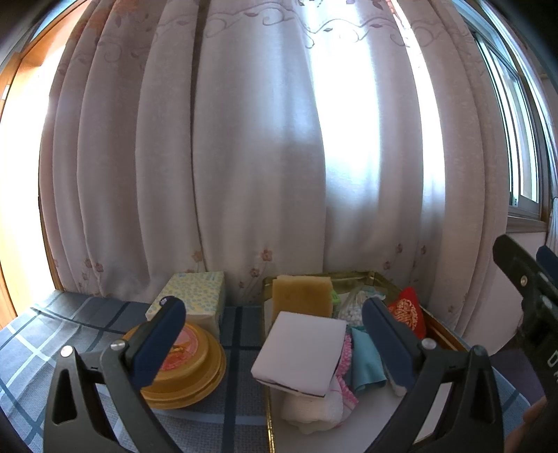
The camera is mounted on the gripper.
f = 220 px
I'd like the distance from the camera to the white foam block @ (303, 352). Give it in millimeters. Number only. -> 126
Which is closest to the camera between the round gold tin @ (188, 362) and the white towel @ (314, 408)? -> white towel
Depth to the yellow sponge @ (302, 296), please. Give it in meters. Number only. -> 0.213
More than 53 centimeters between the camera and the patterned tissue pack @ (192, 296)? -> no
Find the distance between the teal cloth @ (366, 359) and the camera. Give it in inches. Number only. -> 6.1
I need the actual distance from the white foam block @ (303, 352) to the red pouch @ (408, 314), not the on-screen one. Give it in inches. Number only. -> 6.4
